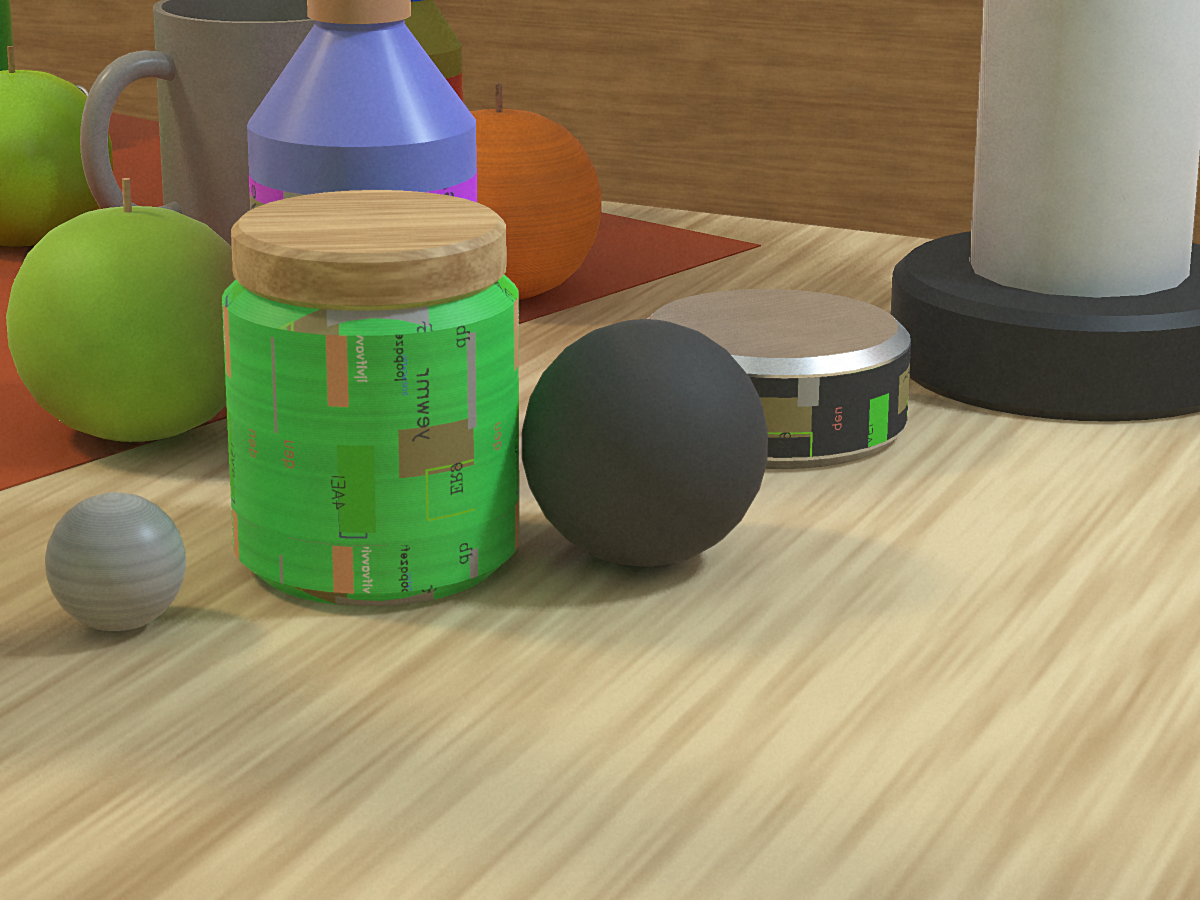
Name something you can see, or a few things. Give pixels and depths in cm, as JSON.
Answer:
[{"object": "ball", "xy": [115, 561], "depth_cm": 63.4}]

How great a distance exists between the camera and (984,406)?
2.719ft

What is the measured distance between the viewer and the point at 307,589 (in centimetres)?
66.6

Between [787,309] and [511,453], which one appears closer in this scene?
[511,453]

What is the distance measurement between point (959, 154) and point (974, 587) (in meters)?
3.107

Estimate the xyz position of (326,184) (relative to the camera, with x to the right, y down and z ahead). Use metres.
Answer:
(-0.078, -0.076, 0.729)

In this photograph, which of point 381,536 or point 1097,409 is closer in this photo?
point 381,536

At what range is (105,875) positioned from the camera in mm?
533

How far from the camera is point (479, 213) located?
0.678 metres

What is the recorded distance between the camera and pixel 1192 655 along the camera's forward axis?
0.643 m

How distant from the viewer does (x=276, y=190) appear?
2.420ft

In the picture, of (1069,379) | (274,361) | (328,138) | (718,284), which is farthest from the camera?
(718,284)

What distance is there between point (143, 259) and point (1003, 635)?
0.917 feet

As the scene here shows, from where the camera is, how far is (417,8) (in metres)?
1.015

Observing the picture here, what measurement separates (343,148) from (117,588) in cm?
15.7

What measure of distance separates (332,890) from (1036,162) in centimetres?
39.7

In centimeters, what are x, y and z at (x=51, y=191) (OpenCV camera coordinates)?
(-21.1, -9.9, 98.5)

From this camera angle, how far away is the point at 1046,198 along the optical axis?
0.822m
